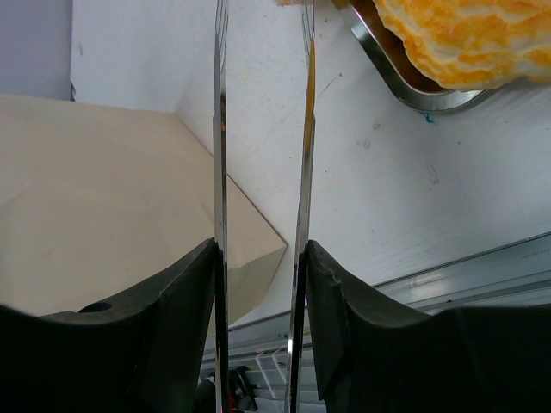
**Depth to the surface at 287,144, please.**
314 millimeters

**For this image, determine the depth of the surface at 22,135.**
301 millimeters

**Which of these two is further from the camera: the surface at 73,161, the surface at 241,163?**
the surface at 241,163

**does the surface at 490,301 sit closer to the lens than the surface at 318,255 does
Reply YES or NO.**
NO

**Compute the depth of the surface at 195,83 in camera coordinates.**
406 millimeters

